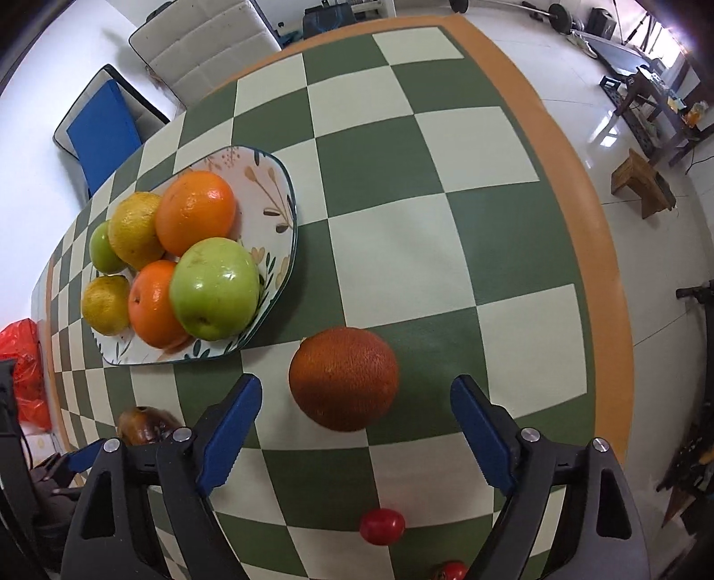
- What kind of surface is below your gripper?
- A green and white checkered tabletop
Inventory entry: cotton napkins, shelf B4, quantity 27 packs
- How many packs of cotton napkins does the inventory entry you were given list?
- 27 packs
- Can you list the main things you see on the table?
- A plate of green, yellow and orange fruits, a reddish-brown round fruit, a dark brown fruit, small red fruits
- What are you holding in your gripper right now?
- Nothing
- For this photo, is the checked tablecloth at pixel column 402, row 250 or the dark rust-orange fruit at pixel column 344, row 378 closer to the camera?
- the dark rust-orange fruit
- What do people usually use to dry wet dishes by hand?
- A dish towel
